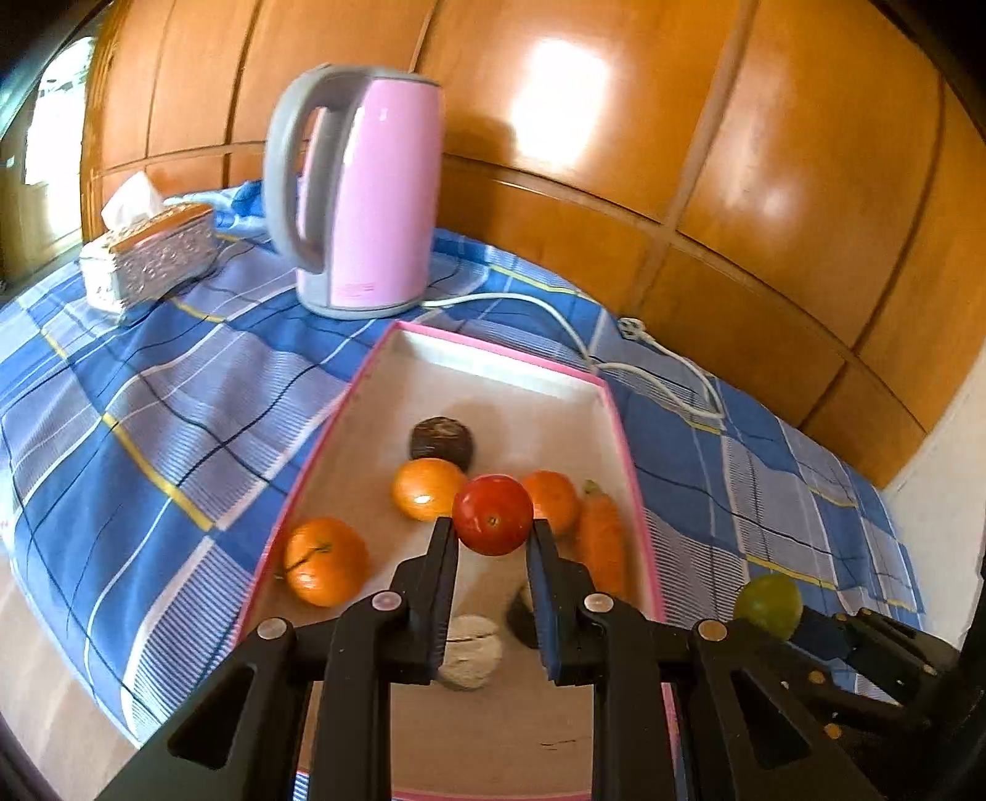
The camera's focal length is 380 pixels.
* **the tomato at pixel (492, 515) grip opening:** 2.4 cm.
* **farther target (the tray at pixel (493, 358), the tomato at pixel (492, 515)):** The tray.
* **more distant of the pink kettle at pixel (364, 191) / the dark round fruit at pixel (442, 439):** The pink kettle.
